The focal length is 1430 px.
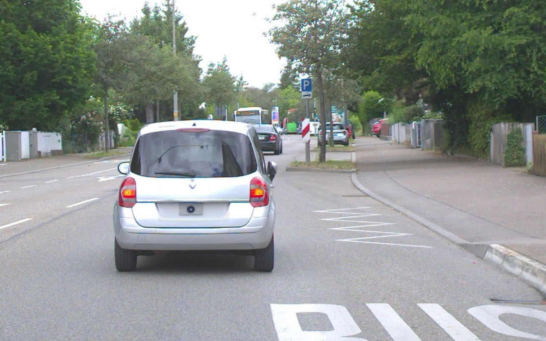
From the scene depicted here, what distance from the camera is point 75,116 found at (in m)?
72.2

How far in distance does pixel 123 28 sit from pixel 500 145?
33358mm

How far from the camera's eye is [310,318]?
11.3m

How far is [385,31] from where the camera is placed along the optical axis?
4429cm

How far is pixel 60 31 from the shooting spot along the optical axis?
69652 millimetres

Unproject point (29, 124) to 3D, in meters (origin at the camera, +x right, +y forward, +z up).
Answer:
(-11.44, 66.79, 2.12)

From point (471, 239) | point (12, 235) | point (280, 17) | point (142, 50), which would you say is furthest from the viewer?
point (142, 50)

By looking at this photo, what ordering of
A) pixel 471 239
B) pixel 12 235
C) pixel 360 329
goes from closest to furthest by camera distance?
1. pixel 360 329
2. pixel 471 239
3. pixel 12 235

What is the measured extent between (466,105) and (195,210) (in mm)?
36357

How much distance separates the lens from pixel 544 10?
131 ft

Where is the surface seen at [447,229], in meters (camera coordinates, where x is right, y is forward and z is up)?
(2.49, 20.48, -0.83)

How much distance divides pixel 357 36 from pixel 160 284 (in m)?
31.5

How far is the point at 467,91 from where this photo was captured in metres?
46.1

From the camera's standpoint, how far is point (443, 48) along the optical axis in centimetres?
4164

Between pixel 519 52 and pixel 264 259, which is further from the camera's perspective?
pixel 519 52

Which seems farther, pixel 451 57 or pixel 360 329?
pixel 451 57

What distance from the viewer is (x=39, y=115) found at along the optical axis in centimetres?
6532

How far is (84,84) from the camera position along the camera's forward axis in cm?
6967

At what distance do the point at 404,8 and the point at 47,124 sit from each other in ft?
91.2

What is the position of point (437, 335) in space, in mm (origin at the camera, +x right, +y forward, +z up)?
(1197, 10488, -1194)

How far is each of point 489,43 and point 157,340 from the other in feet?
103

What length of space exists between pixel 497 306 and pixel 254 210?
273cm

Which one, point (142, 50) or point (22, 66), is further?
point (142, 50)
